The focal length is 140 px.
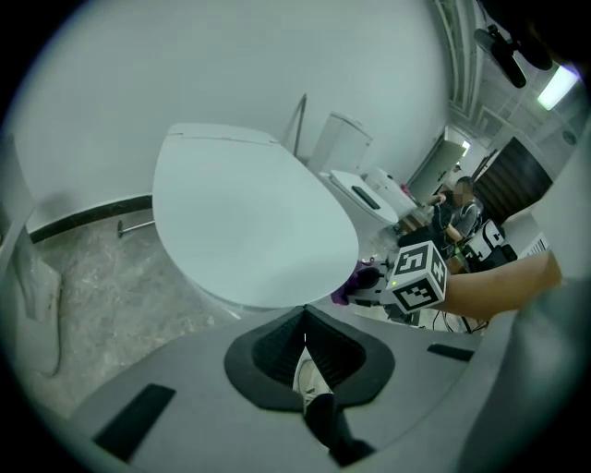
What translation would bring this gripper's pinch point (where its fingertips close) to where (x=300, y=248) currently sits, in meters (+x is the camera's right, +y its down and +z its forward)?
(-0.009, -0.037, 0.090)

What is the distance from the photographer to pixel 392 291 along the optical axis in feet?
0.54

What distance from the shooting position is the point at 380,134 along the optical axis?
1.25 meters

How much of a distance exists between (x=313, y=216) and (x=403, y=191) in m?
1.72

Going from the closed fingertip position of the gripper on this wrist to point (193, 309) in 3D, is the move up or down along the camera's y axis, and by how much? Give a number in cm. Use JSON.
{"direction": "down", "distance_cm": 24.1}

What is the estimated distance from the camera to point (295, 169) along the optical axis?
39.1cm

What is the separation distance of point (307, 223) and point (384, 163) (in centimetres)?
221.1

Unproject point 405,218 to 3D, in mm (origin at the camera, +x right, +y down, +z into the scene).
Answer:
(1686, -290, 1943)

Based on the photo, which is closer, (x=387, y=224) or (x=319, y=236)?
(x=319, y=236)

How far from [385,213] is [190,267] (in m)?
0.81

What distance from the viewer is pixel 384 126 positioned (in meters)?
1.17

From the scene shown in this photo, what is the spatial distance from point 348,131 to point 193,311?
3.742ft

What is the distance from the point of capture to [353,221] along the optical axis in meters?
0.73

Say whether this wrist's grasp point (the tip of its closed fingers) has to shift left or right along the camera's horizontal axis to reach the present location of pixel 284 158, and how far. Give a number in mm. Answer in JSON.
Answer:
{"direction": "left", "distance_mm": 61}

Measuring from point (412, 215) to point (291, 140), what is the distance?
2.31m

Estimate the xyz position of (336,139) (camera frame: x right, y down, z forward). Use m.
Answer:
(0.192, -0.523, 0.659)

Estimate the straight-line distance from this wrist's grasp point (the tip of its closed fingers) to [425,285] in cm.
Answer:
15.3

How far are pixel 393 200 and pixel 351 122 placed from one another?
1124 mm

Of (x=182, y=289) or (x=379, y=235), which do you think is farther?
(x=379, y=235)

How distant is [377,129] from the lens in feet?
3.85

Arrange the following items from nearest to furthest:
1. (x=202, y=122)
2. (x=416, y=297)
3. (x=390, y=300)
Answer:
1. (x=416, y=297)
2. (x=390, y=300)
3. (x=202, y=122)

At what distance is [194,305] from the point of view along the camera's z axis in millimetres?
454

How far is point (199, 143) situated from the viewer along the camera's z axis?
0.29 metres

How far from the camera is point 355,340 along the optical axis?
2.29 inches

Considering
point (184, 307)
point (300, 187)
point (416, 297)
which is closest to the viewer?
point (416, 297)

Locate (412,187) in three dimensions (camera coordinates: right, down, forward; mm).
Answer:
(3164, -1382, 3256)

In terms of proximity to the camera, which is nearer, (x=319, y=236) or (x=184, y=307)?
(x=319, y=236)
